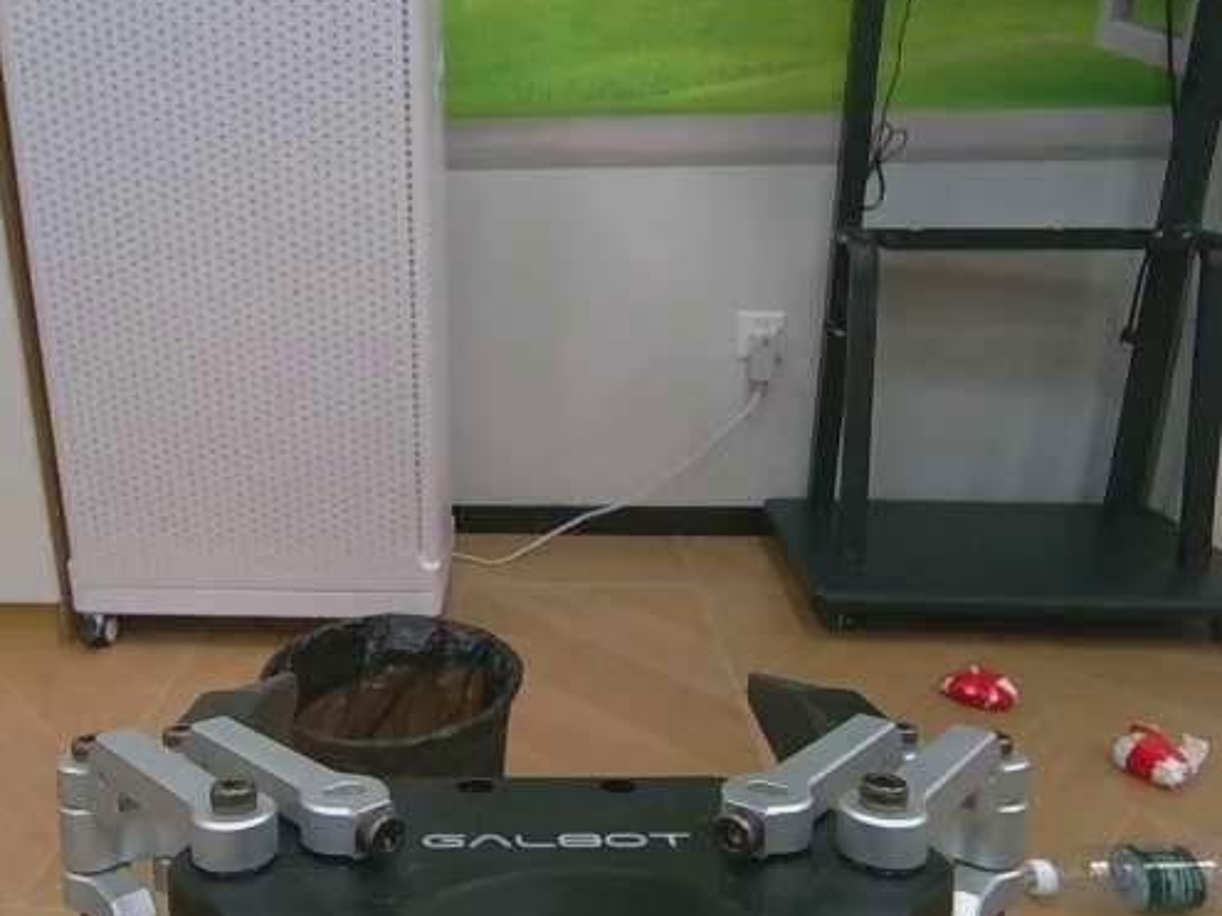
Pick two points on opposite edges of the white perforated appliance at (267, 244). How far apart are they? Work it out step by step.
Actual size ≈ 56.1 cm
Edge pixels: (29, 252), (441, 239)
Size in the image = sqrt((441 - 29)^2 + (252 - 239)^2) = 412 px
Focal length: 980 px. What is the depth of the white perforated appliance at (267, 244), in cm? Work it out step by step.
Depth = focal length * actual size / size in the image = 980 * 56.1 / 412 = 133.4 cm
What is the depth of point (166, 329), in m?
1.342
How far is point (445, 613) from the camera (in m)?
1.599
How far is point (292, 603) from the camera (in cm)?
145.7
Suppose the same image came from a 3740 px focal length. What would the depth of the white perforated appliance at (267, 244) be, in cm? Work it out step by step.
Depth = focal length * actual size / size in the image = 3740 * 56.1 / 412 = 509.3 cm
